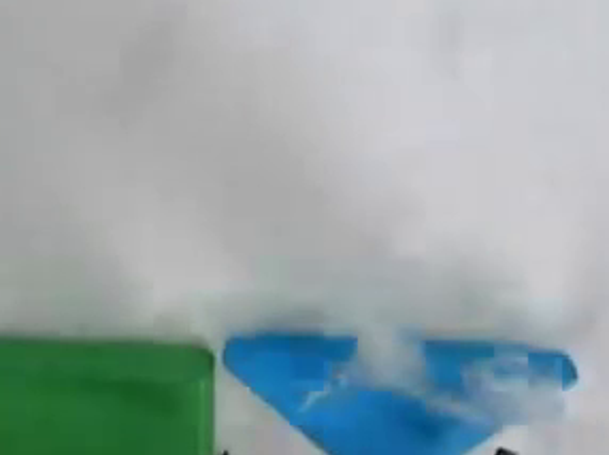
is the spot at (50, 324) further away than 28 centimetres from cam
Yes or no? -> No.
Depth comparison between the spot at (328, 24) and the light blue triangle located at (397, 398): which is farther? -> The light blue triangle located at (397, 398).
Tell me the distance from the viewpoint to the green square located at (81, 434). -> 12.8 centimetres.
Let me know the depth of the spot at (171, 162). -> 11.7 centimetres.
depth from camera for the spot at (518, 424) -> 13.0 centimetres.
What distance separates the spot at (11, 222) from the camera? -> 12.1 centimetres.
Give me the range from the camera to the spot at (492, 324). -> 12.9 centimetres.
